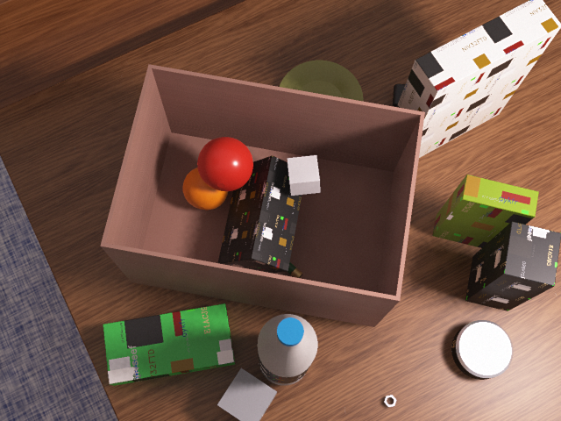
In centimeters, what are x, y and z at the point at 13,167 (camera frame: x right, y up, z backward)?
(-43.1, 6.9, -117.7)

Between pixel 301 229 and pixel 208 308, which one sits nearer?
pixel 208 308

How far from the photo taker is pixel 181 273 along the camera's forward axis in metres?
0.98

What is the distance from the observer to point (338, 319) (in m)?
1.10

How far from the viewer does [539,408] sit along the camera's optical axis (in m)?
1.08

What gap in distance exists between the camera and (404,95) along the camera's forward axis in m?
1.03

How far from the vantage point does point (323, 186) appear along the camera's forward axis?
3.854ft

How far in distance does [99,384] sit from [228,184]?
3.264ft

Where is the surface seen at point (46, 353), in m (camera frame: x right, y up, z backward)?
(-0.596, -0.363, -1.860)

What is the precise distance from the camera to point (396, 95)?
3.966 feet

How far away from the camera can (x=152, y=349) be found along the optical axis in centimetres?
105.9

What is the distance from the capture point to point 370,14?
1275 mm

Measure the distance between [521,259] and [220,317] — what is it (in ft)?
1.42

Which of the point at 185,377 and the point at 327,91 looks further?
the point at 327,91

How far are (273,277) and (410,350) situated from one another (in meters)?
0.31

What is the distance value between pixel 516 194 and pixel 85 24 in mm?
744

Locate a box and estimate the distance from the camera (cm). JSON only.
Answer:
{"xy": [262, 220], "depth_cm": 104.2}

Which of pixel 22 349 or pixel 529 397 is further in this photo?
pixel 22 349
